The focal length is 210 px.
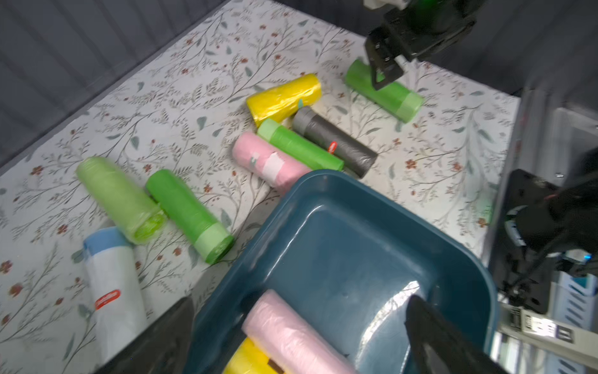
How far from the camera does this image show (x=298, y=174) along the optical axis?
305 millimetres

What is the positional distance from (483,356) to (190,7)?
2.339 ft

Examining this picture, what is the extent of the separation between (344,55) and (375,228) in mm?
370

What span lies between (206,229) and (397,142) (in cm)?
33.8

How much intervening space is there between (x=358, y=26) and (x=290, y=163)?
0.439 metres

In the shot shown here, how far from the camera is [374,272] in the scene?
293 mm

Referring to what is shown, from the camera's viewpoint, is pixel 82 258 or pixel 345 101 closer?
pixel 82 258

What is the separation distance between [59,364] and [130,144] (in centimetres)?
29.4

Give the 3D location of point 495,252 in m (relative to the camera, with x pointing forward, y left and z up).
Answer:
(0.302, -0.276, -0.086)

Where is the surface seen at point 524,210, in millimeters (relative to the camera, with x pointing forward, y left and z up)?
(301, -316, -30)

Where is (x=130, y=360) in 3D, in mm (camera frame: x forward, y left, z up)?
(63, 49, -47)

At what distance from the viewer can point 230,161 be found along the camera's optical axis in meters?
0.365

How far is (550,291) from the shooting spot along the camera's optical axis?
0.914 feet

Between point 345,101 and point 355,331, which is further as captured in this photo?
point 345,101

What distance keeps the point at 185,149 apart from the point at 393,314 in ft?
1.293

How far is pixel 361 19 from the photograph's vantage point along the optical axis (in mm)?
518

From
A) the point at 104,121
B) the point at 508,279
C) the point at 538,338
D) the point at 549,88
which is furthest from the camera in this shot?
the point at 549,88

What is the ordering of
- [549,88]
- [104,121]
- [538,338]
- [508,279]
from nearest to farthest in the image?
[538,338] → [508,279] → [104,121] → [549,88]

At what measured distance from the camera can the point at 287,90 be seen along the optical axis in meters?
0.370

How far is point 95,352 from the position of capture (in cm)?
25.8

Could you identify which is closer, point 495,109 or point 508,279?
point 508,279

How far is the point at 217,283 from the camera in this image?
0.289 m

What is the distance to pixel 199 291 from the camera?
0.285 meters
